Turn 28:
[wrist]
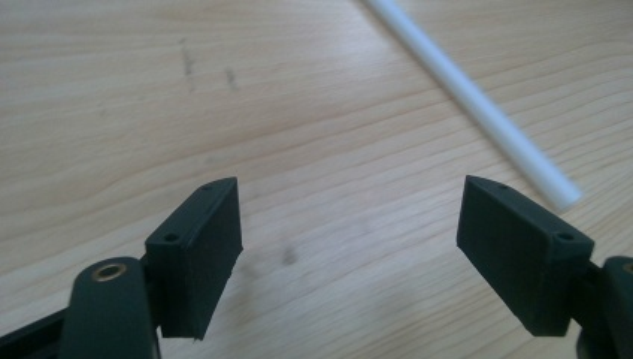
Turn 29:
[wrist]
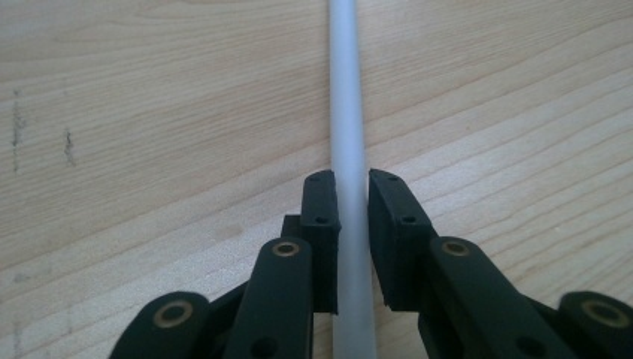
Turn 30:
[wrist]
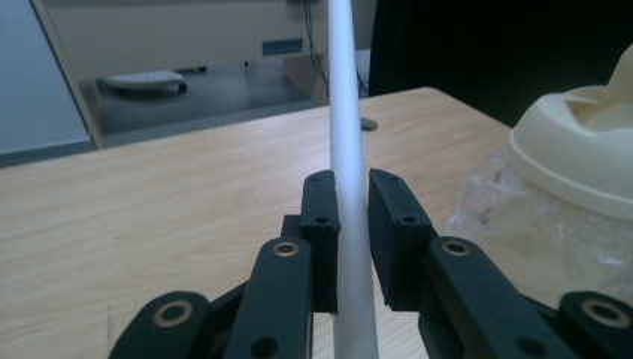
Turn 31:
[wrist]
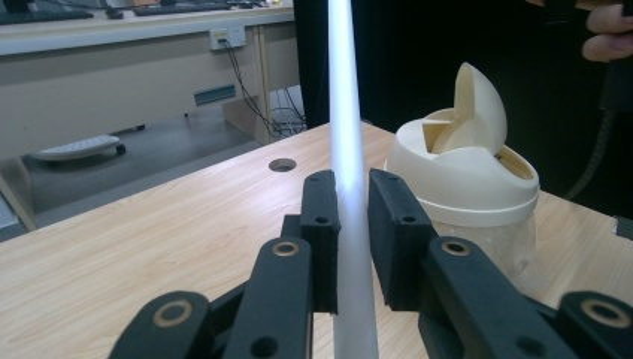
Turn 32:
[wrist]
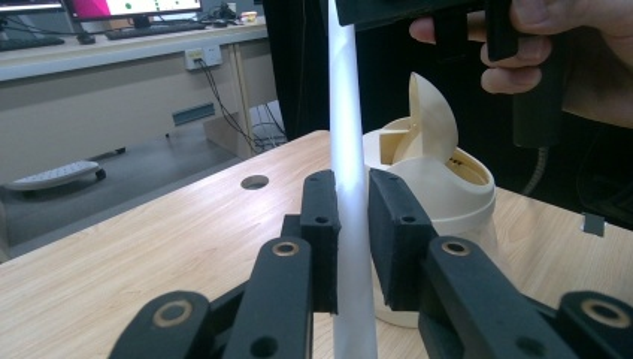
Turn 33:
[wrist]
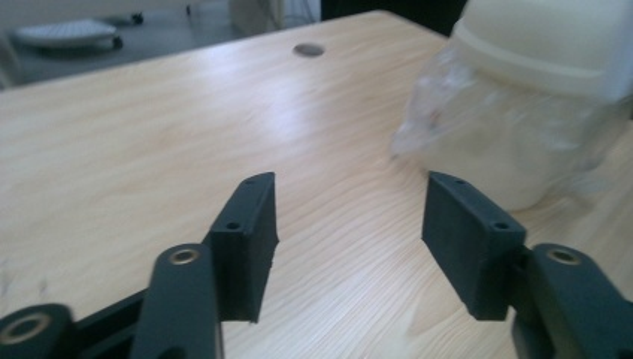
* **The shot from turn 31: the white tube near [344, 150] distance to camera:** 12.2 centimeters.
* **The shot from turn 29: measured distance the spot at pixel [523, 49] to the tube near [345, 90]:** 8.8 centimeters.
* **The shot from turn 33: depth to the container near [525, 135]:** 23.1 centimeters.
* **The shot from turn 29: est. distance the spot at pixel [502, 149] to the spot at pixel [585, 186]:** 3.3 centimeters.
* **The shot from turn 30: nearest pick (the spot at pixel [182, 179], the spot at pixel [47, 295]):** The spot at pixel [47, 295].
